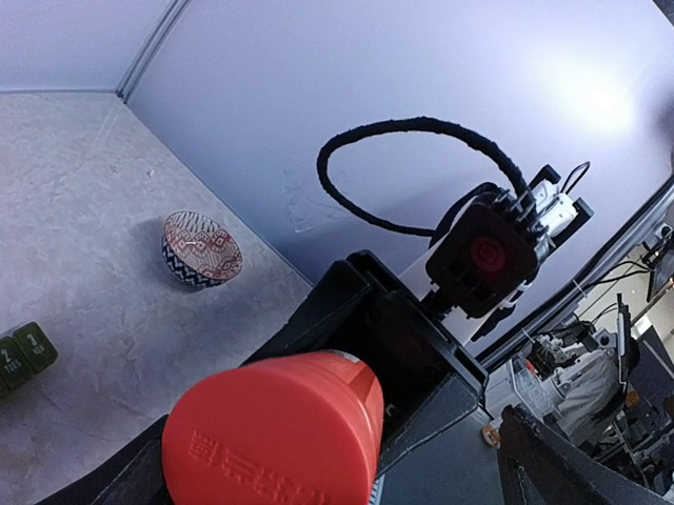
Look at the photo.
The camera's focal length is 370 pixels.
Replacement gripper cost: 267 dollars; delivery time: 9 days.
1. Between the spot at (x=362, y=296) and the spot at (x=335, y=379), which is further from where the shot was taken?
spot at (x=362, y=296)
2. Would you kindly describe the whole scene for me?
A black gripper with a cable looping above it holds a red, rounded object close to the camera. Beyond it is a pale, mottled surface with a small patterned bowl and part of a dark green object with white markings. Pale walls enclose the area, and cluttered equipment is visible at the right.
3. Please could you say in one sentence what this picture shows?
The picture shows a close view of a black gripper holding a red object over a pale surface, with a small patterned bowl nearby.
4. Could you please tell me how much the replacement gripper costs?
The replacement gripper costs 267 dollars.
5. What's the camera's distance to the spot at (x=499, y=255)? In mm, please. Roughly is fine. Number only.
130
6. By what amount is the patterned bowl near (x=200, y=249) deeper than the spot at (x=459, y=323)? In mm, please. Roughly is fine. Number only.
322
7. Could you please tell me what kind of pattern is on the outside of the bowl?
Blue and white zigzags
